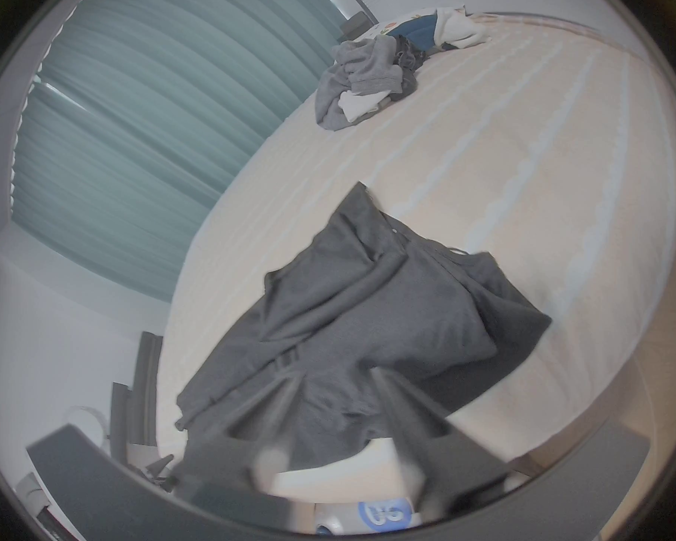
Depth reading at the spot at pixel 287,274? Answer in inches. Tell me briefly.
Around 8.9 inches.
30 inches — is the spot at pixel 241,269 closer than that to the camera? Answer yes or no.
yes
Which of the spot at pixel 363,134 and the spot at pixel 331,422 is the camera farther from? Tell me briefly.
The spot at pixel 363,134, I'd say.
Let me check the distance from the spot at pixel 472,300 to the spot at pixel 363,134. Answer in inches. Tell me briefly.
Close to 12.6 inches.
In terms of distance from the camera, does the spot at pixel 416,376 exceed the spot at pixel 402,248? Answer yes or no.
no
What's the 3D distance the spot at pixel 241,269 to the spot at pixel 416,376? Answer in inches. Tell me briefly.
Around 14.4 inches.
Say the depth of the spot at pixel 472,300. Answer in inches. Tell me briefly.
About 3.7 inches from the camera.
